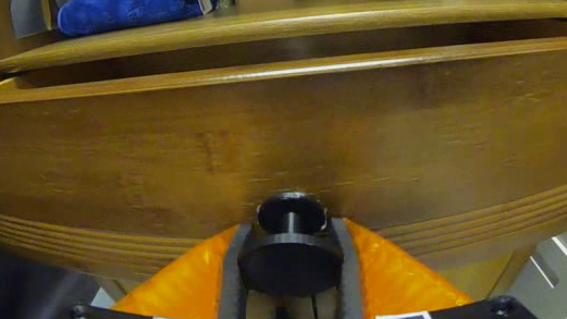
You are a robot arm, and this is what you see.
From the viewpoint of this photo, the round dark knob @ (x=291, y=246) is 12 cm away.
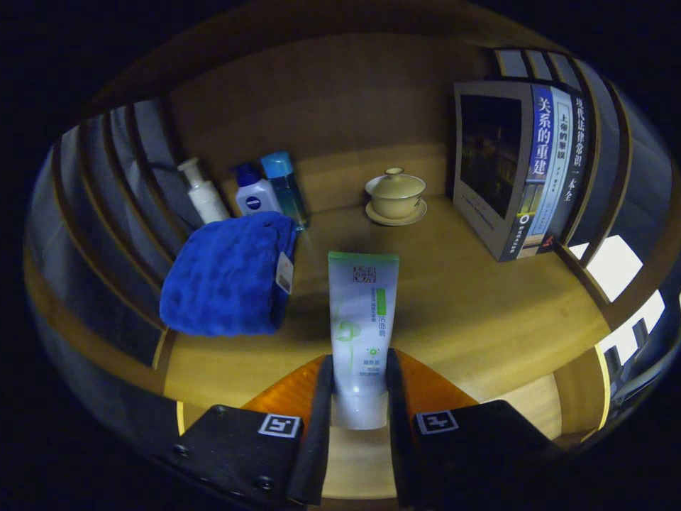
From the viewpoint of this photo, the saucer @ (x=396, y=221) is 33 cm away.
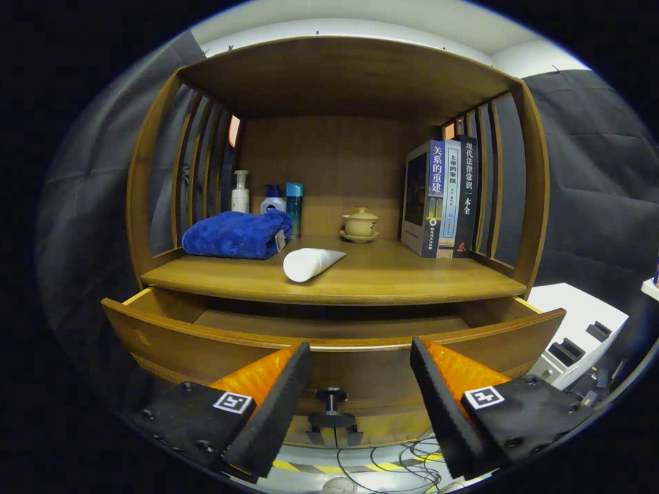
From the viewpoint of this photo, the teal can @ (x=294, y=206) is 53 cm away.
